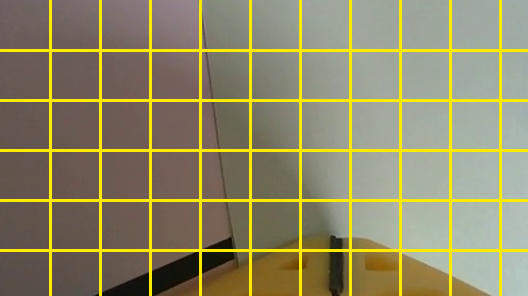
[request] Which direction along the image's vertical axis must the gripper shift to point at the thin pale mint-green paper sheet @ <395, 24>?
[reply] up
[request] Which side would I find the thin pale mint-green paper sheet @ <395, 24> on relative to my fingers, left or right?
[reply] right
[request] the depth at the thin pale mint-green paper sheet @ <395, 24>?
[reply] about 3.9 in
